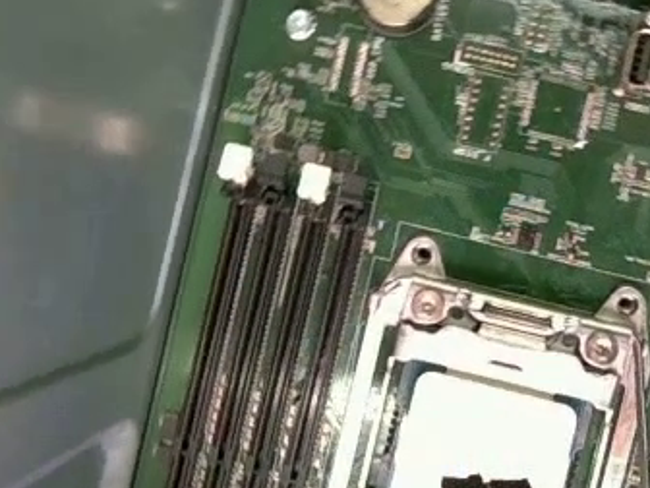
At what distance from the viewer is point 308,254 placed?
0.678ft

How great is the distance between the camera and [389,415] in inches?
8.11

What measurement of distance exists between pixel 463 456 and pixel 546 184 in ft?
0.241

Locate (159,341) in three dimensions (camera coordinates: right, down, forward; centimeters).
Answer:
(-4.4, 2.6, 21.8)

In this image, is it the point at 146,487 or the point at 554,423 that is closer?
the point at 554,423

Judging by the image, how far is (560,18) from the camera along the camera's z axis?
0.193m

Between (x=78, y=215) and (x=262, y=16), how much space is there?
7.9 cm

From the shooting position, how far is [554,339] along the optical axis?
7.63 inches

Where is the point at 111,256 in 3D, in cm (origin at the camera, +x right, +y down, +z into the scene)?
(-4.7, 0.3, 18.1)

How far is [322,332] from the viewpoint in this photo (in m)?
0.207

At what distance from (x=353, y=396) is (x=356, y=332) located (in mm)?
17

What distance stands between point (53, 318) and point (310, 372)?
0.071 metres

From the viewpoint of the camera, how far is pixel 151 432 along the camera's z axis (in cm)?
22.1

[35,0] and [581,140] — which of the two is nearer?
[35,0]

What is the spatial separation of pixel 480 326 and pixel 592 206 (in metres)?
0.043

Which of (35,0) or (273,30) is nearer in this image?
(35,0)

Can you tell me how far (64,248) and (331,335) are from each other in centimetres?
7.5

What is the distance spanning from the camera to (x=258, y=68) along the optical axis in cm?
21.0

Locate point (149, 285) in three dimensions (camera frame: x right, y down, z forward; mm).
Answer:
(-44, 10, 206)

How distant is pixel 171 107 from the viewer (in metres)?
0.192

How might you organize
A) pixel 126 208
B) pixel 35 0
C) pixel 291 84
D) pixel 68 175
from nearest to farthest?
pixel 35 0, pixel 68 175, pixel 126 208, pixel 291 84

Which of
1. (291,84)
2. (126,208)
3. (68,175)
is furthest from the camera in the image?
(291,84)

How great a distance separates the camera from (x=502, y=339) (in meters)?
0.195
